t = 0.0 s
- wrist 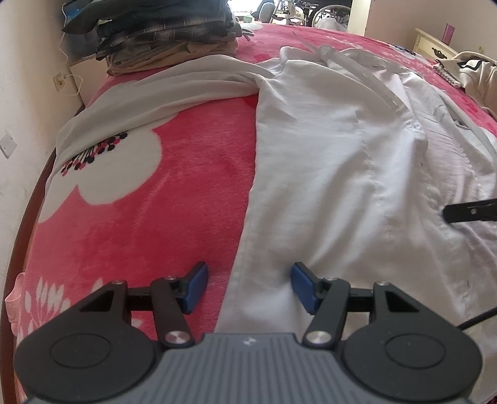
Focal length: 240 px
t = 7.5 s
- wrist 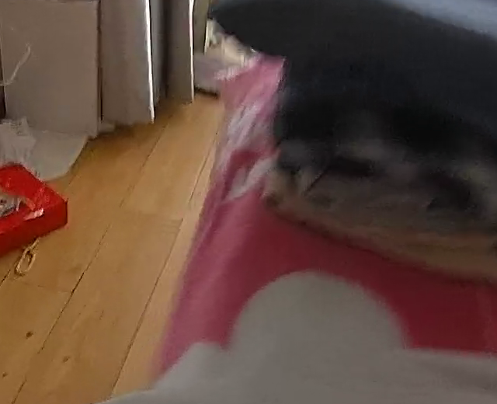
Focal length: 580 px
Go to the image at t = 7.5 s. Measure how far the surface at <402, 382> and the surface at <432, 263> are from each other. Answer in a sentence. The estimated distance from the surface at <432, 263> to the surface at <402, 382> is 106 mm.
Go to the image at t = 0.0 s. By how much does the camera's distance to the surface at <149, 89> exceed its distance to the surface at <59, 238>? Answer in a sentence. Along the depth axis, the surface at <149, 89> lies beyond the surface at <59, 238> by 90 mm.
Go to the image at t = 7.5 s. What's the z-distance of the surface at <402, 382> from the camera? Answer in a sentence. Along the camera's viewing axis, the surface at <402, 382> is 265 mm out.
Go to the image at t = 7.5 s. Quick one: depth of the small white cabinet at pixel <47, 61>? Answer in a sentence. The camera sees the small white cabinet at pixel <47, 61> at a depth of 1223 mm.
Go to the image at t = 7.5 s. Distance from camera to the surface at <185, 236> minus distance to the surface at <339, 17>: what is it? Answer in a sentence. The depth offset of the surface at <185, 236> relative to the surface at <339, 17> is 858 mm.
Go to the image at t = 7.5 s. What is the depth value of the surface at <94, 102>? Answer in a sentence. From where the picture was taken, the surface at <94, 102> is about 1280 mm away.
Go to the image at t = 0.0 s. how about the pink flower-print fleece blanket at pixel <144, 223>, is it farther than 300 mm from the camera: No
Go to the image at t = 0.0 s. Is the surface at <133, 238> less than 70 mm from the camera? No
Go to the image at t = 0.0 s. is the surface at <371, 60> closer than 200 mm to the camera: No
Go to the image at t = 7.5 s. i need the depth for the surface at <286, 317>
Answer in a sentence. The surface at <286, 317> has a depth from the camera of 308 mm.
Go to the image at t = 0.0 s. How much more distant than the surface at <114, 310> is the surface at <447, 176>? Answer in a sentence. Compared with the surface at <114, 310>, the surface at <447, 176> is farther from the lens by 141 mm.
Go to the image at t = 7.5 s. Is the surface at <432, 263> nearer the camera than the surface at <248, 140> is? Yes
